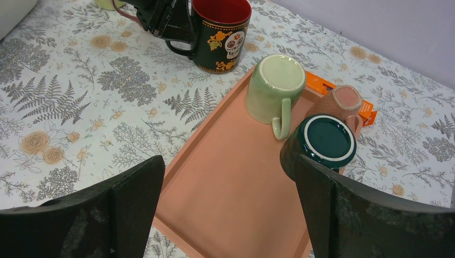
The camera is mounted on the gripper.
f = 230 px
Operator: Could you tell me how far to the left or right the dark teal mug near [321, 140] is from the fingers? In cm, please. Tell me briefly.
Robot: Around 12 centimeters to the right.
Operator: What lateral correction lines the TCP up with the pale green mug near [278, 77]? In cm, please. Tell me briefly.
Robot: Looks like 7 centimeters to the right.
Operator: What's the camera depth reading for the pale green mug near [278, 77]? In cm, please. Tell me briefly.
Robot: 35 centimeters from the camera.
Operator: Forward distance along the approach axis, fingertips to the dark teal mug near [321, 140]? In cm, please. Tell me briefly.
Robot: Still 11 centimeters.
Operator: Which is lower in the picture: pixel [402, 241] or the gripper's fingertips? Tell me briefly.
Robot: Pixel [402, 241] is lower in the picture.
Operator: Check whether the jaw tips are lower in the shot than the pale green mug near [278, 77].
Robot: Yes.
